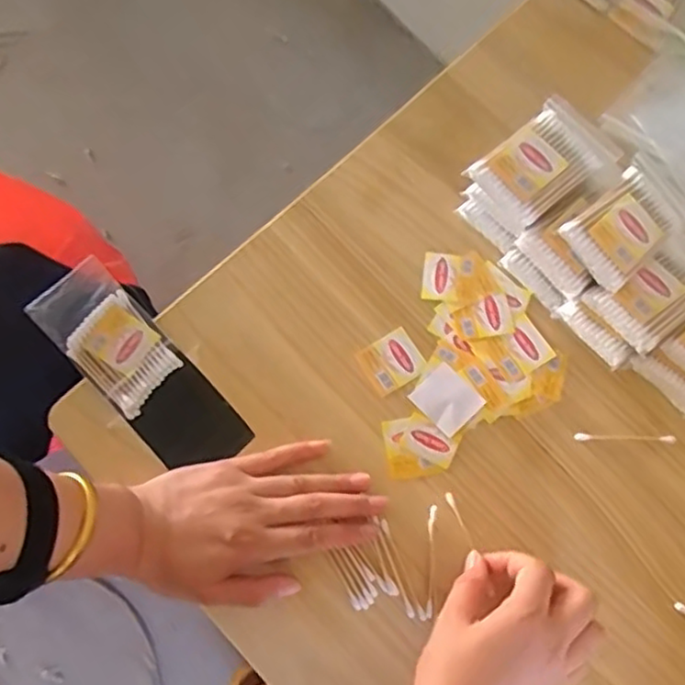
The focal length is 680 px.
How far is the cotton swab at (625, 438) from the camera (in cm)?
49.2
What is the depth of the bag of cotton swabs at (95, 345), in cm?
50.6
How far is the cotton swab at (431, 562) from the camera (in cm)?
46.6
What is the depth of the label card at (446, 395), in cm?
49.8
